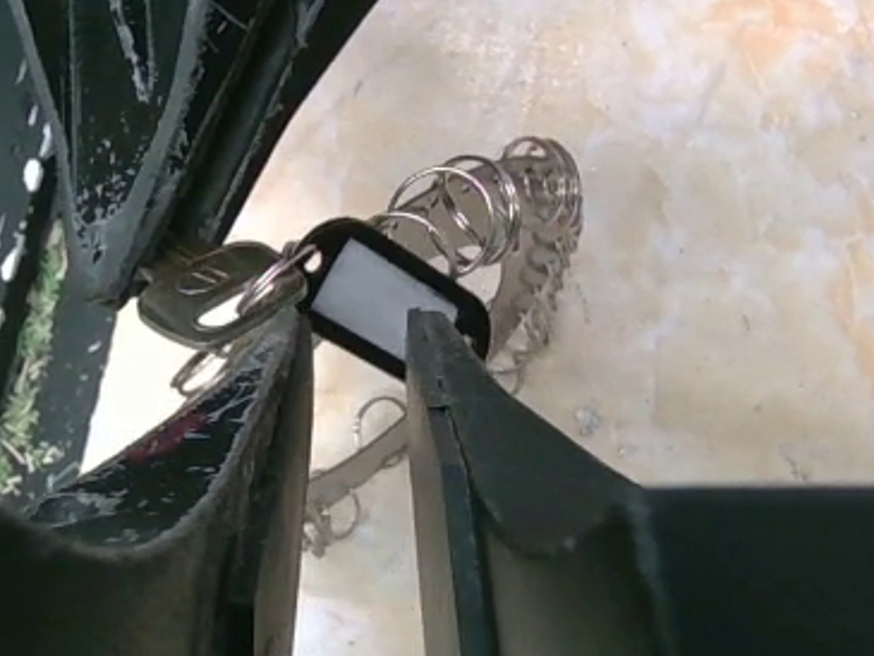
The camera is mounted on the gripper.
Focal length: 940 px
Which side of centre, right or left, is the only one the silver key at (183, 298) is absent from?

right

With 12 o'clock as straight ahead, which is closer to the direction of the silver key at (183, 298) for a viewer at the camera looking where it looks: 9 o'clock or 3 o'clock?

9 o'clock

